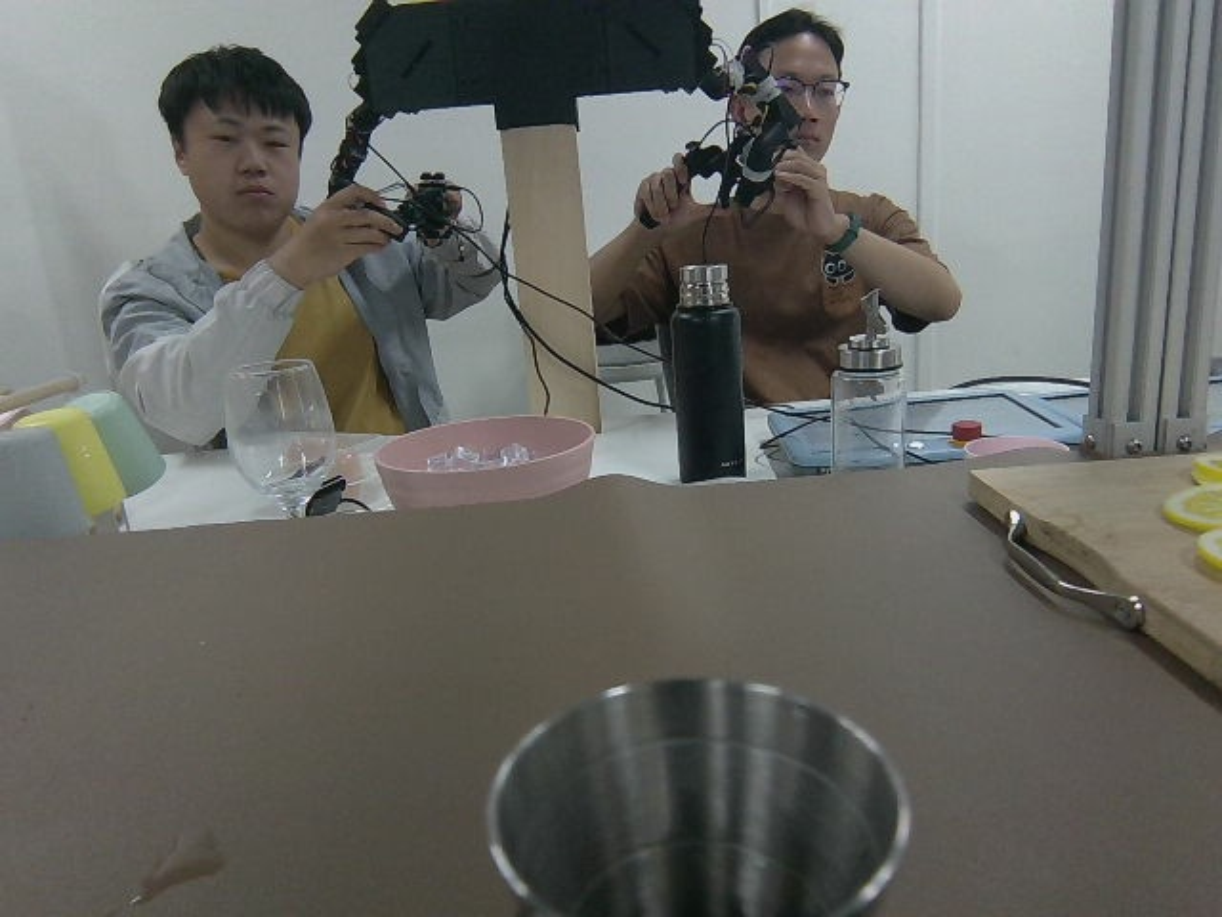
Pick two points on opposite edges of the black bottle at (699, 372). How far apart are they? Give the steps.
Actual span ≈ 7.0 cm
Endpoints: (674, 374), (742, 371)
Apparent span = √((742 − 674)² + (374 − 371)²) = 68 px
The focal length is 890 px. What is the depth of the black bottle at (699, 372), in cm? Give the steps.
Distance from the camera = focal length × actual span / apparent span = 890 × 7.0 / 68 = 91.6 cm
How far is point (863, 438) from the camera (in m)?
0.72
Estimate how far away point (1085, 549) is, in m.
0.41
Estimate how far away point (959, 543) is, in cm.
46.2
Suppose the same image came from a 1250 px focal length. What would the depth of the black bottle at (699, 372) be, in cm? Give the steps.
Distance from the camera = focal length × actual span / apparent span = 1250 × 7.0 / 68 = 128.7 cm
